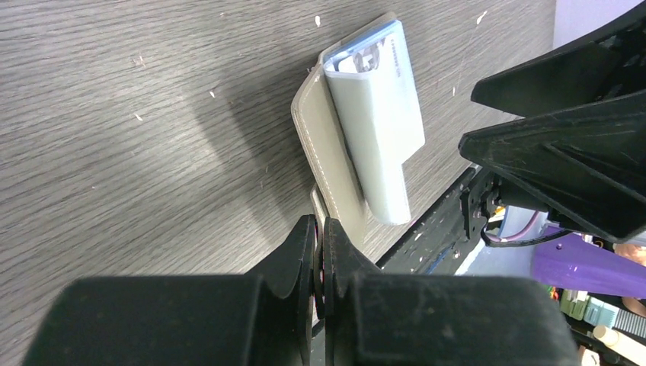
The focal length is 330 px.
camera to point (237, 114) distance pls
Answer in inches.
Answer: 6.6
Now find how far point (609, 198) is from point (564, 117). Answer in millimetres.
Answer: 48
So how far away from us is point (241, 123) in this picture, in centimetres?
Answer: 16.9
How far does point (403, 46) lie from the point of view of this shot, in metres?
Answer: 0.221
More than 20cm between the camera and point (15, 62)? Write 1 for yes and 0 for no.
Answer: 0
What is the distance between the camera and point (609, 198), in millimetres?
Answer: 152
